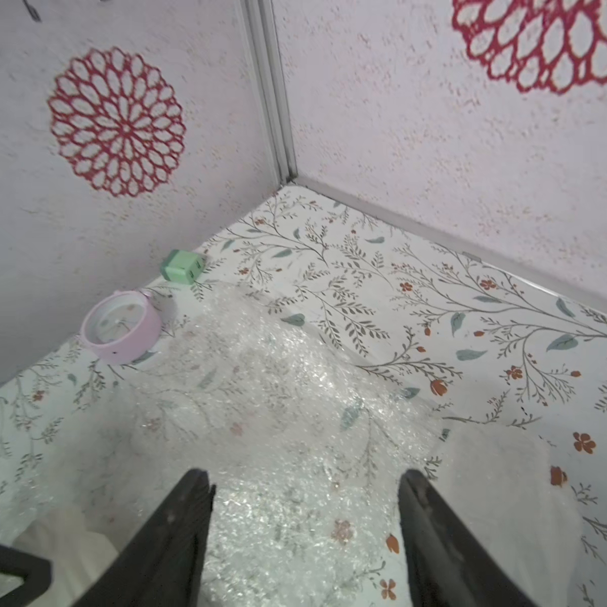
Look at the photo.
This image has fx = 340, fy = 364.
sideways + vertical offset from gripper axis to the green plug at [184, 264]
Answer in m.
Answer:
0.170 to the left, 0.085 down
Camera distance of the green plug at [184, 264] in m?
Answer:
0.474
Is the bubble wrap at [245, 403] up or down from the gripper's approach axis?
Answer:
down
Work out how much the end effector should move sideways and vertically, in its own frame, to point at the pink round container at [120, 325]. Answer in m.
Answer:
0.231 to the left, 0.130 down
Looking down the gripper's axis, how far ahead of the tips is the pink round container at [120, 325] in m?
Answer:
0.299
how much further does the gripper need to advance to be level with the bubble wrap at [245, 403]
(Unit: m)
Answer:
0.207
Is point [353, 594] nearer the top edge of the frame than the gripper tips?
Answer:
no
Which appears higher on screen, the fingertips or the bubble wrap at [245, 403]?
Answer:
the bubble wrap at [245, 403]
